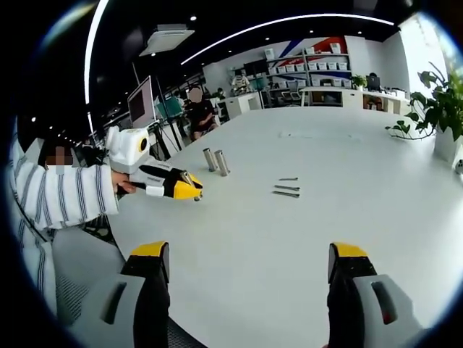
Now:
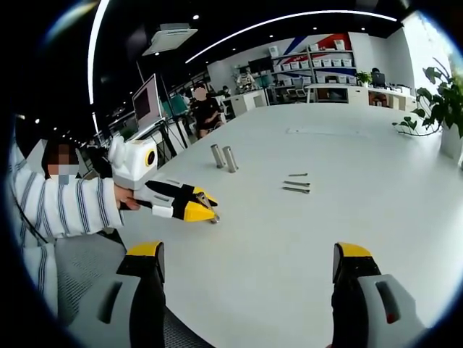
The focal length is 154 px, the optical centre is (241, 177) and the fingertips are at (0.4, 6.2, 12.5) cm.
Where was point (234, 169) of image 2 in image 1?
[226, 172]
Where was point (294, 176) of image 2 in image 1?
[284, 181]
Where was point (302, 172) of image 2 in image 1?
[293, 177]
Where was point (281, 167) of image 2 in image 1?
[273, 172]
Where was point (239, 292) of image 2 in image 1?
[232, 292]
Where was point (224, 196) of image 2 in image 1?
[217, 197]
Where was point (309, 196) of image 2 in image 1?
[300, 200]
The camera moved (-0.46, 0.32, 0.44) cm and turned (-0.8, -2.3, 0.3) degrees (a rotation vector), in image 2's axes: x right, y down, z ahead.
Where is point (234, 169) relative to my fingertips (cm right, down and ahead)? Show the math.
Same point in image 1: (226, 172)
Lens distortion: small
With the camera's turn undone = (226, 172) rotated by (0.8, 2.3, -0.3) degrees = (232, 170)
Disparity in x = 232 - 234 = -2 px, too small to triangulate
Depth ≈ 38.0 cm
Right of the camera = (x - centre x) · depth / focal length = (234 - 241) · 38.0 / 154 = -1.7 cm
Down from the camera = (y - centre y) · depth / focal length = (169 - 177) · 38.0 / 154 = -2.0 cm
Offset = (right, down, depth) - fingertips = (-1.7, -2.0, 38.0) - (0.4, 6.2, 12.5) = (-2.1, -8.2, 25.5) cm
Between the fingers? no
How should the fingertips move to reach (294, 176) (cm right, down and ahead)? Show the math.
Same point in image 1: (284, 181)
Lens distortion: small
With the camera's turn undone = (284, 181) rotated by (0.8, 2.3, -0.3) degrees = (291, 179)
Disparity in x = 291 - 294 = -3 px, too small to triangulate
Depth ≈ 30.4 cm
Right of the camera ≈ 10.9 cm
Down from the camera ≈ -0.1 cm
Offset = (right, down, depth) - fingertips = (10.9, -0.1, 30.4) - (0.4, 6.2, 12.5) = (10.5, -6.3, 17.9) cm
Between the fingers? no
